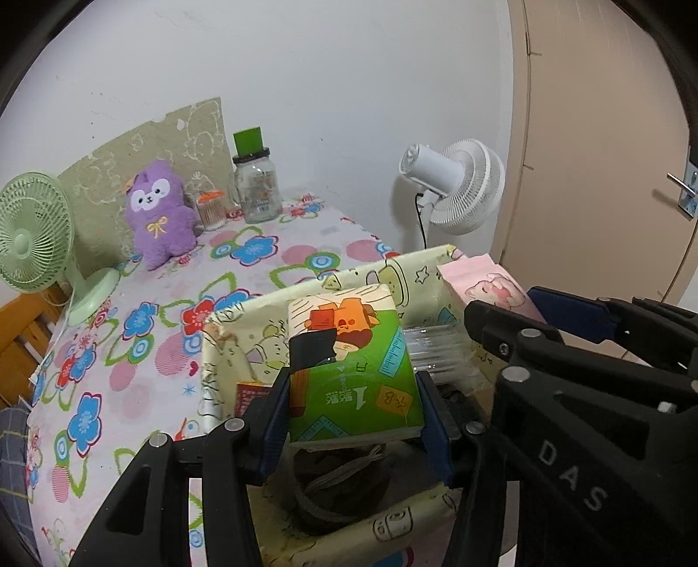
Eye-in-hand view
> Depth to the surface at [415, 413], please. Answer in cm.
9.4 cm
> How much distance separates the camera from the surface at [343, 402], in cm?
9.6 cm
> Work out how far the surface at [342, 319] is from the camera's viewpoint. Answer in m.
0.119 m
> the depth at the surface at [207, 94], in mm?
371 mm
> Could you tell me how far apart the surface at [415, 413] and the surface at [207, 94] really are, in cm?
64.4 cm
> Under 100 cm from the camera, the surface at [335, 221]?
yes
